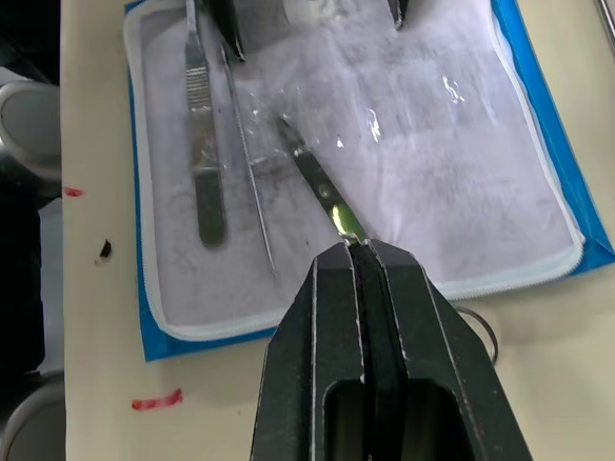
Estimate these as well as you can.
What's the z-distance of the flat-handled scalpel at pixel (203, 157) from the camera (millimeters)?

Around 178 mm.

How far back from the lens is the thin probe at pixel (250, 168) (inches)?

Estimated at 6.9 in.

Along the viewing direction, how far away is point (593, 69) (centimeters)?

Maybe 17.5 cm.

